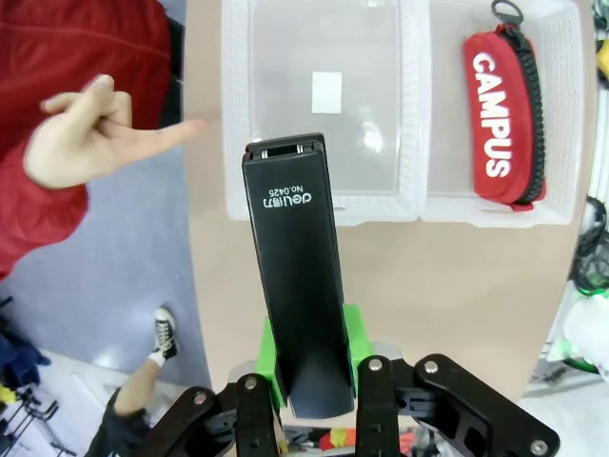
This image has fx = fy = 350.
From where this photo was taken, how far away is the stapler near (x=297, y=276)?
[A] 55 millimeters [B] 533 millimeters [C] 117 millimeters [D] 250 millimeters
[C] 117 millimeters
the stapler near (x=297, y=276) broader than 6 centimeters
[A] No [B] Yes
[A] No
